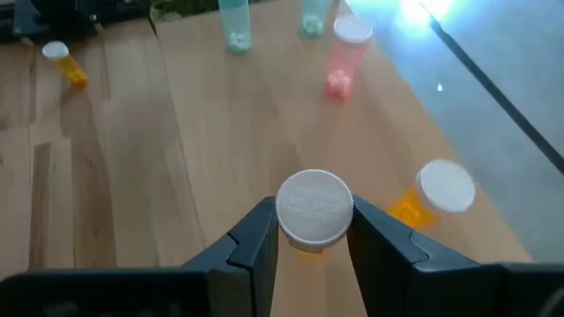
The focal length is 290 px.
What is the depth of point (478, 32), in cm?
178.9
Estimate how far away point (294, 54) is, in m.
0.263
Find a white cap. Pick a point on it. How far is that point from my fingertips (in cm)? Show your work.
Where the fingertips would meet: at (314, 207), depth ≈ 10.9 cm
White cap: at (315, 210), depth ≈ 9.4 cm
Ahead = object depth - fingertip depth = 9.4 - 10.9 = -1.5 cm
Right of the fingertips ≈ -0.1 cm
Down from the fingertips ≈ -0.2 cm
Total distance = √(ahead² + right² + down²) = √((-1.5)² + (-0.1)² + (-0.2)²) = 1.5 cm
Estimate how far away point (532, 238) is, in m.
1.178
